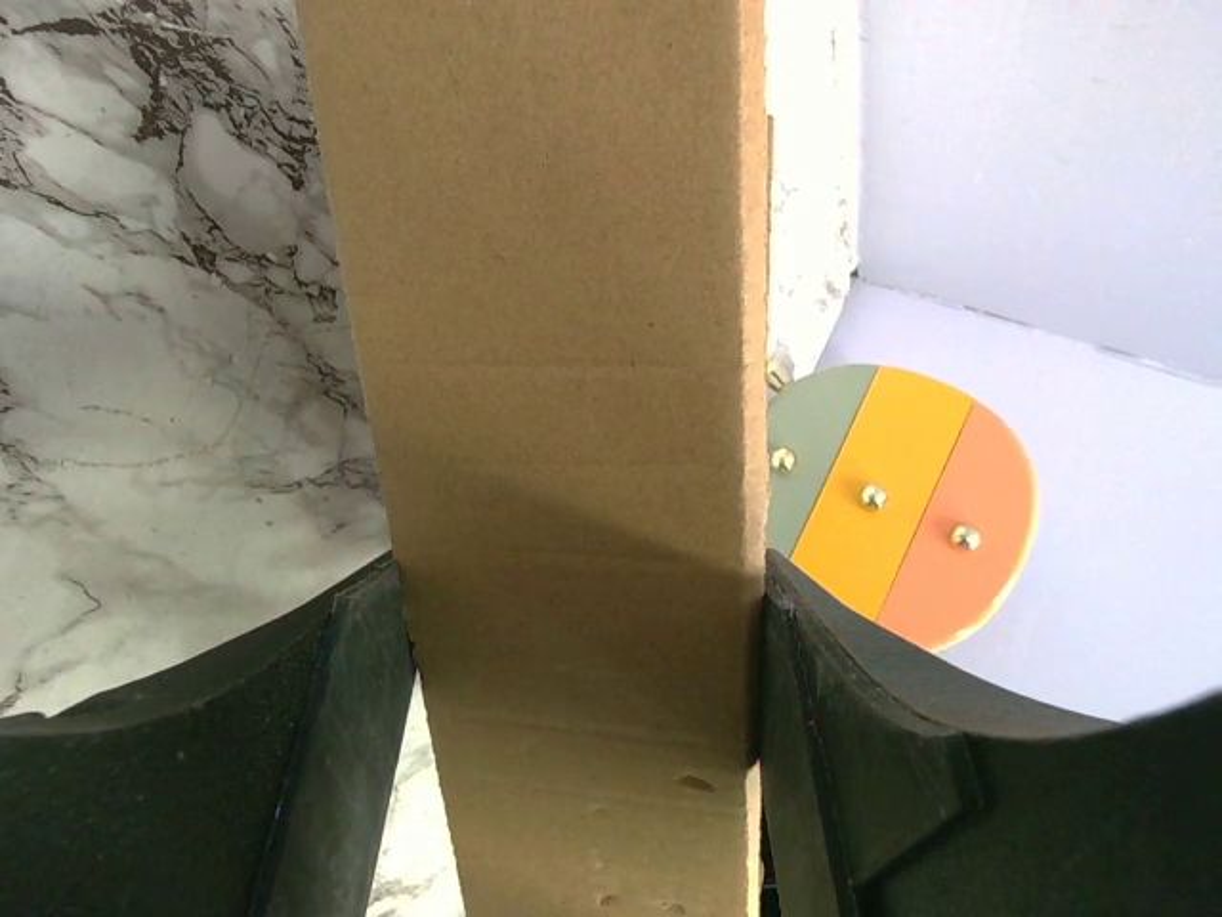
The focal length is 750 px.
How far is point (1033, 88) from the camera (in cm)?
53.2
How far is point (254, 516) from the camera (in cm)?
23.6
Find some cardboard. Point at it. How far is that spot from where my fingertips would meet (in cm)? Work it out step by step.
Where the fingertips would meet: at (581, 561), depth ≈ 14.9 cm
Cardboard: at (548, 167), depth ≈ 10.3 cm
Forward = object depth - fingertip depth = 10.3 - 14.9 = -4.6 cm
Right of the fingertips ≈ -0.2 cm
Down from the fingertips ≈ -6.0 cm
Total distance = sqrt(forward^2 + right^2 + down^2) = sqrt((-4.6)^2 + (-0.2)^2 + (-6.0)^2) = 7.6 cm
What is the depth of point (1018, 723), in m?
0.062
